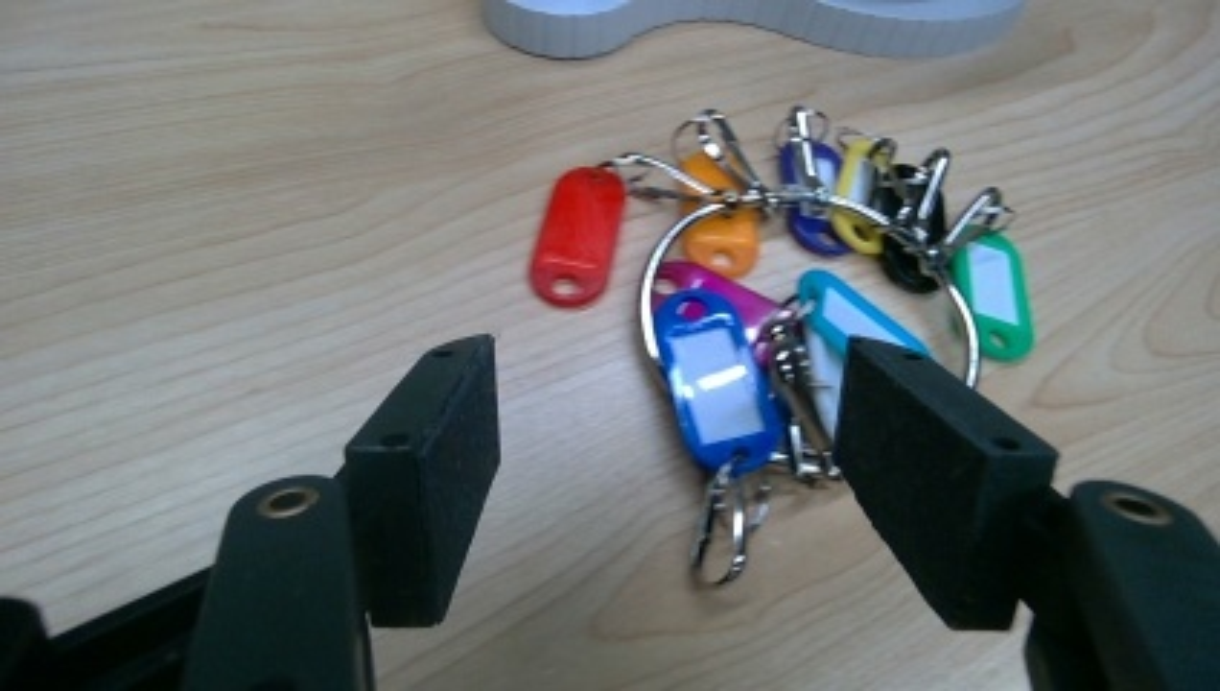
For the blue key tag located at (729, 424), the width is 0.021 metres.
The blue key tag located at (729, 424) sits 0.139 metres from the camera.
